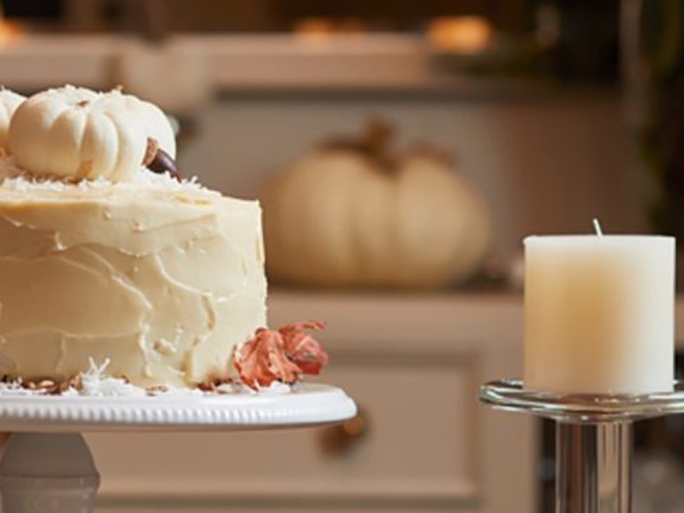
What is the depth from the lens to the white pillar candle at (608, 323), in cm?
175.4
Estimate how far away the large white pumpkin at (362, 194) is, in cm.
335.6
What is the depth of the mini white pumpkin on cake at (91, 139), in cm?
178.3
